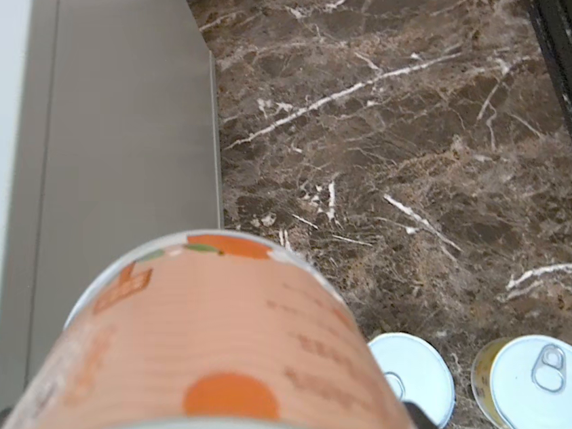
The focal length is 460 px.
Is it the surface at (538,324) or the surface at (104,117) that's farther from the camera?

the surface at (538,324)

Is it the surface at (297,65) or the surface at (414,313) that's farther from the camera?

the surface at (297,65)

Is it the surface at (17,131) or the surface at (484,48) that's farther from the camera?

the surface at (484,48)

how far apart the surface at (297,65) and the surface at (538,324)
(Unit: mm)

344 millimeters

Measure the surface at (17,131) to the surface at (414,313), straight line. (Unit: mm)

396 millimeters

